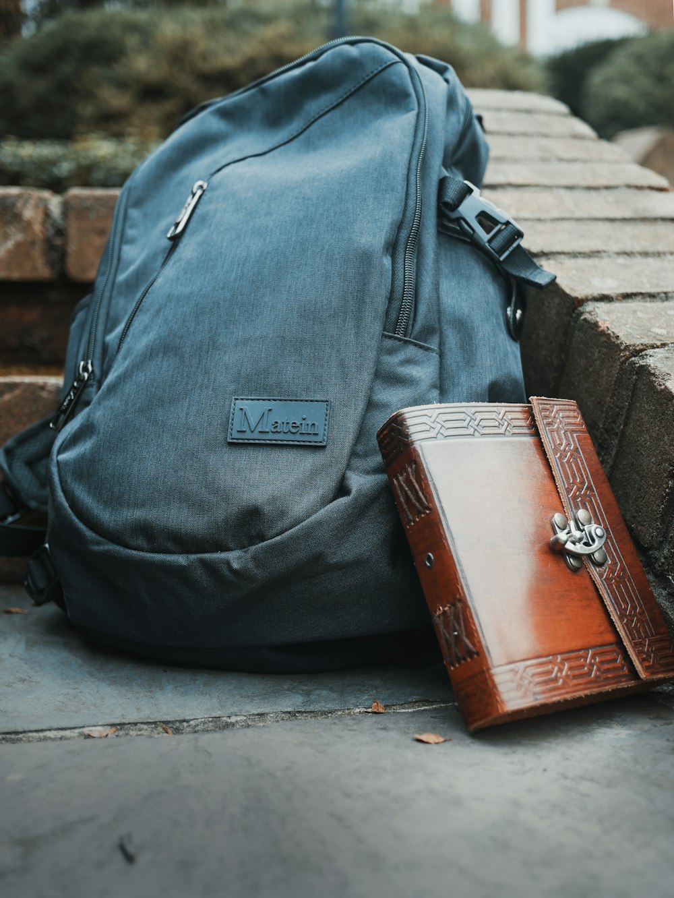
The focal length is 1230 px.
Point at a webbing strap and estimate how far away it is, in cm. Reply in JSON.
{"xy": [487, 230], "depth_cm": 89.7}
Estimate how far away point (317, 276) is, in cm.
79.3
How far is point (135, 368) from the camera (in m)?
0.810
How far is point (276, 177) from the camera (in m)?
0.855
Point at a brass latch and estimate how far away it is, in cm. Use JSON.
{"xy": [579, 539], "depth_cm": 73.0}
